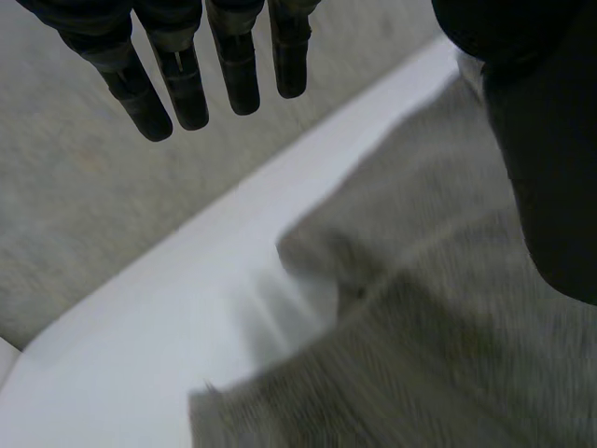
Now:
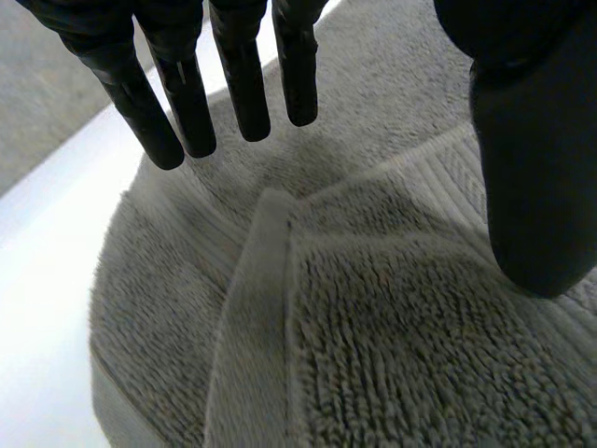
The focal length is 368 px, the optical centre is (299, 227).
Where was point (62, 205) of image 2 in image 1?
[127, 318]
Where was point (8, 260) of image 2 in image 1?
[77, 362]
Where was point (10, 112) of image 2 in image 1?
[111, 228]
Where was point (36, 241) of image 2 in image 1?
[100, 349]
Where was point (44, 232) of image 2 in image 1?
[107, 342]
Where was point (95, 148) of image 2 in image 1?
[165, 265]
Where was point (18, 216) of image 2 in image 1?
[96, 317]
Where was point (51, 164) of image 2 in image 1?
[131, 272]
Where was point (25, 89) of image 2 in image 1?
[125, 211]
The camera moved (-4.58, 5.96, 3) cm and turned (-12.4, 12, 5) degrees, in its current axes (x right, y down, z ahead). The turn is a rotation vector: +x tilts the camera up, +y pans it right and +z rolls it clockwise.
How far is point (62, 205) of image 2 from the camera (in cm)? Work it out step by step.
Match in image 1: (127, 318)
Lens distortion: small
Corrected for the turn = (127, 318) rotated by (12.4, -12, -5) degrees = (36, 262)
Parallax in y = 262 - 205 = 57 px
Pixels from centre = 262 - 227 = 35 px
Depth = (focal length * move down - pixels from centre * move ahead) / parallax = (368 * 5.96 - 35 * 3) / 57 = (2193.28 - 105) / 57 = 2088.28 / 57 = 36.6 cm
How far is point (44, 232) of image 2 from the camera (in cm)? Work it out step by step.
Match in image 1: (107, 342)
Lens distortion: small
Corrected for the turn = (107, 342) rotated by (12.4, -12, -5) degrees = (18, 290)
Parallax in y = 290 - 232 = 58 px
Pixels from centre = 290 - 227 = 63 px
Depth = (focal length * move down - pixels from centre * move ahead) / parallax = (368 * 5.96 - 63 * 3) / 58 = (2193.28 - 189) / 58 = 2004.28 / 58 = 34.6 cm
